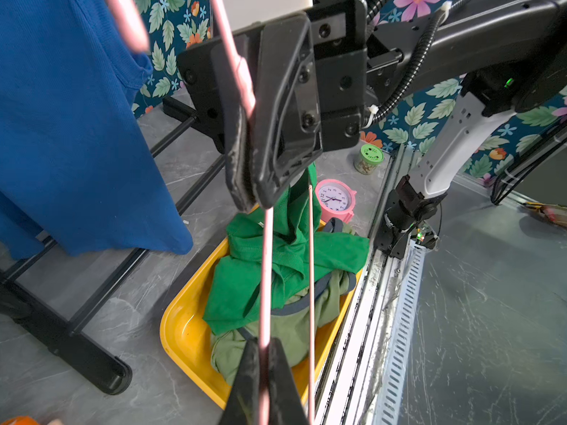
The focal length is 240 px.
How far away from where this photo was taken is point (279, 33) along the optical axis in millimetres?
109

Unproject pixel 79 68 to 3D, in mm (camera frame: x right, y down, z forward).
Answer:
(-189, -126, 212)

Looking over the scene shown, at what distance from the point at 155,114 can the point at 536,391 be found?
1.087m

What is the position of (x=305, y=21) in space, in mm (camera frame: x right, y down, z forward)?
(9, -80, 108)

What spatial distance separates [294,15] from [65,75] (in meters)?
0.238

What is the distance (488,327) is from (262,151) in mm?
693

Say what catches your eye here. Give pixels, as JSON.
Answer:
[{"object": "pink hanger", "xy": [264, 276]}]

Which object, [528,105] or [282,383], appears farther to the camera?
[528,105]

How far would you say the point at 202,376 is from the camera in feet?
1.187

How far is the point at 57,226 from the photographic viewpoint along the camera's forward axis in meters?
0.352

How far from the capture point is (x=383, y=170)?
0.768m

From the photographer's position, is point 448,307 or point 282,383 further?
point 448,307

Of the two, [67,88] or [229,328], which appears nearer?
[67,88]

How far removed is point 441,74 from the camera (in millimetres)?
261

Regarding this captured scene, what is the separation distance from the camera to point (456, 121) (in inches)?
16.13

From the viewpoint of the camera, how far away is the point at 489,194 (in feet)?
2.635

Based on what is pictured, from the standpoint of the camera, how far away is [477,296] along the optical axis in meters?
0.588

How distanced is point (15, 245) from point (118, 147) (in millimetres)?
293
